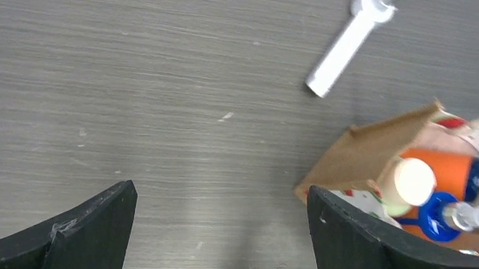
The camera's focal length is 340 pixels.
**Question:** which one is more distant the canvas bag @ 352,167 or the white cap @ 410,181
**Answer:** The canvas bag

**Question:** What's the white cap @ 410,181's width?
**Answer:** 6 cm

